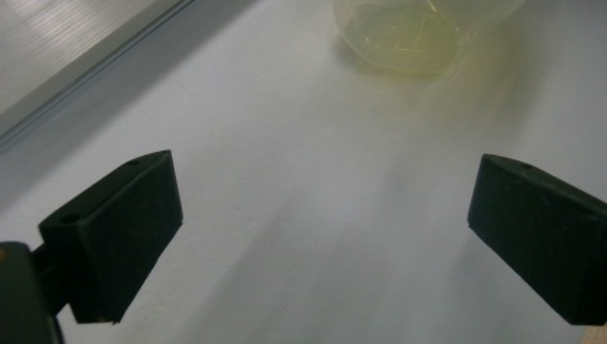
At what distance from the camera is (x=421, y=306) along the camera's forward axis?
11.6 cm

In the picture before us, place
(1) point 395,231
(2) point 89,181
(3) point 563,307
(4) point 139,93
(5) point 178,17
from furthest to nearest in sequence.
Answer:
(5) point 178,17 → (4) point 139,93 → (2) point 89,181 → (1) point 395,231 → (3) point 563,307

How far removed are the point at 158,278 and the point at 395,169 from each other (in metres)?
0.114

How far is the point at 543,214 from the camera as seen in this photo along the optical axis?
0.065m

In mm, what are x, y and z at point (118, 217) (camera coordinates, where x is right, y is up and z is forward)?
(-41, -10, 68)

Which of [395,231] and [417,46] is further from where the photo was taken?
[417,46]

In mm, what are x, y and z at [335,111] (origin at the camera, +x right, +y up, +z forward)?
(18, 32, 164)

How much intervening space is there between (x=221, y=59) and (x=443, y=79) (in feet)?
0.424

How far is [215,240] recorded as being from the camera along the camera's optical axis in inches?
5.30

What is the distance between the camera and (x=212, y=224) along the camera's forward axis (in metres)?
0.138

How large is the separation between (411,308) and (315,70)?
130 mm

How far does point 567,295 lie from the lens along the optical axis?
2.39 inches

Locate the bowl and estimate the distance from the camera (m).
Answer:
[418, 36], 0.185 m

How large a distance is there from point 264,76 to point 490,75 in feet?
0.409

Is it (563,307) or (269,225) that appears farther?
(269,225)

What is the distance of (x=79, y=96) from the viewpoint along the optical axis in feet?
0.599

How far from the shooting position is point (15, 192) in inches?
6.09

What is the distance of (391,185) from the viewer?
141 mm
